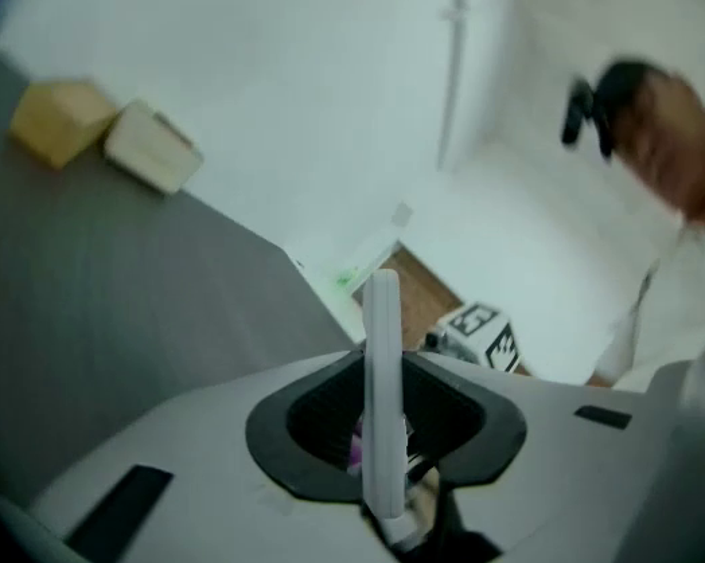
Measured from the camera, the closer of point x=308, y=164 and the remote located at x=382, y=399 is the remote located at x=382, y=399.
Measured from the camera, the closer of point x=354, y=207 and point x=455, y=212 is point x=354, y=207.
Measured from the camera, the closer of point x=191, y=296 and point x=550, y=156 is point x=191, y=296.
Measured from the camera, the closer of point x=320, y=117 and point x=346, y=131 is point x=320, y=117.
